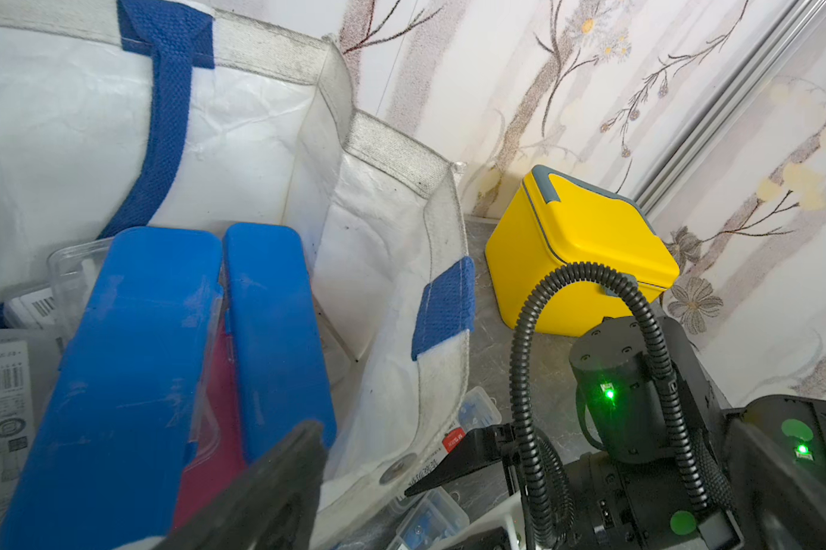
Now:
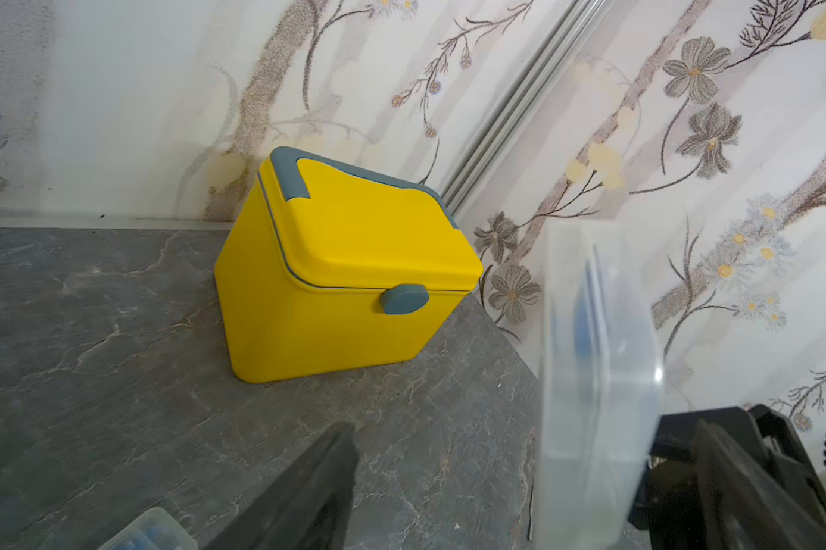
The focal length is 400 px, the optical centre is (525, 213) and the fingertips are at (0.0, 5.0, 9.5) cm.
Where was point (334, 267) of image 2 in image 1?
[582, 252]
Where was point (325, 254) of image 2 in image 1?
[575, 242]
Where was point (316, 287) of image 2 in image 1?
[570, 266]
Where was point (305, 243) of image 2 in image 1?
[563, 233]
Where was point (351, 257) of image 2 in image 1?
[591, 246]
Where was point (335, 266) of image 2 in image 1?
[582, 252]
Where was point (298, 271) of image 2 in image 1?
[558, 252]
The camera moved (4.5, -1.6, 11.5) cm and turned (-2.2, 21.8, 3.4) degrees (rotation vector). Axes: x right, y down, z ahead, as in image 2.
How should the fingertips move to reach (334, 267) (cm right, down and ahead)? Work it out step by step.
Same point in image 1: (582, 252)
Lens distortion: small
Corrected for the turn = (582, 252) rotated by (2.2, -21.8, -3.4) degrees = (430, 238)
Shift in x = 430 - 334 = 96 px
Pixels from centre = 430 - 525 = -95 px
Depth = (focal length · move right - pixels from centre · move ahead) / shift = (400 · 4.5 - (-95) · 11.5) / 96 = (1800 - (-1092.5)) / 96 = 2892.5 / 96 = 30.1 cm
Right of the camera ≈ -14.4 cm
Down from the camera ≈ 3.8 cm
From the fingertips = (right, down, depth) - fingertips = (-14.4, 3.8, 30.1) - (0.0, 5.0, 9.5) = (-14.4, -1.2, 20.6) cm
Is that point where the fingertips would close? no
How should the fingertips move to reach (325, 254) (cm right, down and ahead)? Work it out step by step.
Same point in image 1: (575, 242)
Lens distortion: small
Corrected for the turn = (575, 242) rotated by (2.2, -21.8, -3.4) degrees = (422, 229)
Shift in x = 422 - 325 = 97 px
Pixels from centre = 422 - 525 = -103 px
Depth = (focal length · move right - pixels from centre · move ahead) / shift = (400 · 4.5 - (-103) · 11.5) / 97 = (1800 - (-1184.5)) / 97 = 2984.5 / 97 = 30.8 cm
Right of the camera ≈ -15.5 cm
Down from the camera ≈ 2.9 cm
From the fingertips = (right, down, depth) - fingertips = (-15.5, 2.9, 30.8) - (0.0, 5.0, 9.5) = (-15.5, -2.1, 21.3) cm
Is that point where the fingertips would close? no
